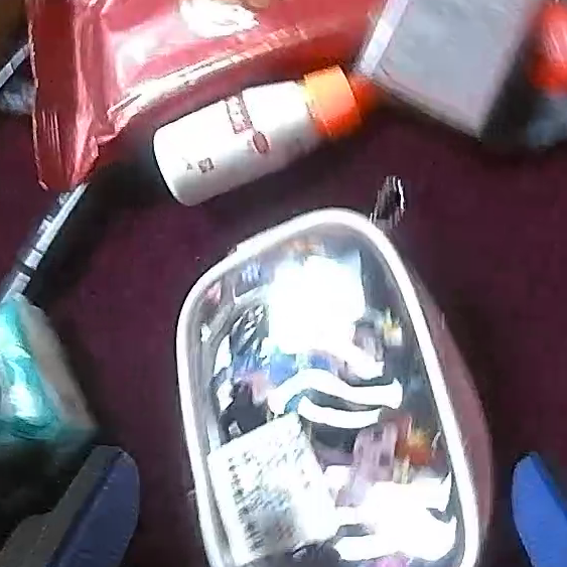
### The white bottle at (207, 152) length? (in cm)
It's about 6.5 cm long.

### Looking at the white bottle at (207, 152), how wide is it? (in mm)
roughly 27 mm

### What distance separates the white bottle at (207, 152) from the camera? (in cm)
The camera is 18.3 cm from the white bottle at (207, 152).

